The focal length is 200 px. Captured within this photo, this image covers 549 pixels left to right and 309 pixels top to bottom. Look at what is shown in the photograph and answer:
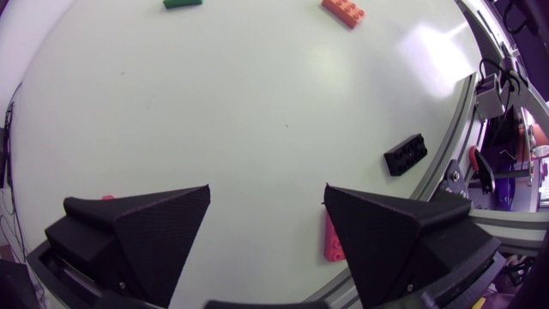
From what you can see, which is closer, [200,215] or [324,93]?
[200,215]

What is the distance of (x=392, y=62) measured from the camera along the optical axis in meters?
0.230

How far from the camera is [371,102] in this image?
8.61 inches

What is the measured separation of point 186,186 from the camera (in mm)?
197

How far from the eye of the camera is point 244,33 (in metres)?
0.224

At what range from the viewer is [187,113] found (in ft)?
0.682

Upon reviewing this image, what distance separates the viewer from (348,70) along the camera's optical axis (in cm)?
22.3

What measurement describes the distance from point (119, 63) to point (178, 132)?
16.1 cm

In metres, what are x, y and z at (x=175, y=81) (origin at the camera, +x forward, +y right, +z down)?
(0.212, -0.109, -0.070)

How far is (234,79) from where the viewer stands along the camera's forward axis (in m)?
0.215

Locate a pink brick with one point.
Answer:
(333,239)

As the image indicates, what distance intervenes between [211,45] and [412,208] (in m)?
0.253

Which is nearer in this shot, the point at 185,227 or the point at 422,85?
the point at 185,227

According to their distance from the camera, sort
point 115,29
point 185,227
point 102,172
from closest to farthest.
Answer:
point 185,227 → point 102,172 → point 115,29

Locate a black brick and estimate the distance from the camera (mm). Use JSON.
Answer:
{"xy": [404, 154], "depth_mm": 193}

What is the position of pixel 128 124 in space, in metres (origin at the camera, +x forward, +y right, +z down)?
(0.203, -0.174, -0.020)

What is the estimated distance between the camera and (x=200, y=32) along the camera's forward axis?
0.732 feet

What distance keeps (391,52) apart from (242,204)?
0.985 ft

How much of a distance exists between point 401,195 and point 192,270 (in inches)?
11.08
